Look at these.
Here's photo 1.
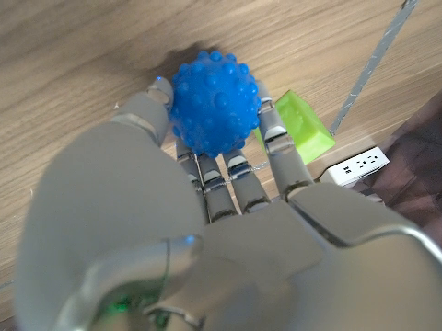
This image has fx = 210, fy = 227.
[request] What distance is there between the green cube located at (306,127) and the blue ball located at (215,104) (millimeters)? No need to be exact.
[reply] 113 millimeters.
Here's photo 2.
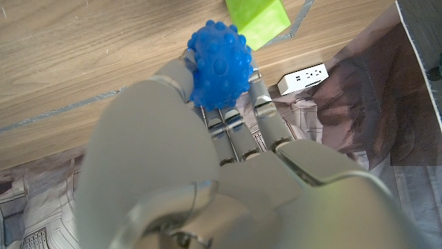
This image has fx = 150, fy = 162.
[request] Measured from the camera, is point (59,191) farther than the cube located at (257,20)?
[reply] Yes.
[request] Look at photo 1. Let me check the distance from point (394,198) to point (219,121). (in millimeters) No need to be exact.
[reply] 644 millimeters.
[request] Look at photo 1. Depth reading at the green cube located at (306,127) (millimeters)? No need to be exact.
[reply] 192 millimeters.
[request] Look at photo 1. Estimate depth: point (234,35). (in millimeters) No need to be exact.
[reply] 136 millimeters.
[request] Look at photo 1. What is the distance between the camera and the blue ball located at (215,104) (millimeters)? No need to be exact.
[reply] 112 millimeters.
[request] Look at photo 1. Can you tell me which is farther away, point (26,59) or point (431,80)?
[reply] Point (431,80).
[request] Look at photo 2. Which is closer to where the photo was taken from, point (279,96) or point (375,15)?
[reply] Point (375,15).
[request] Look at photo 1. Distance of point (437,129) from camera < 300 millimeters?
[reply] No.
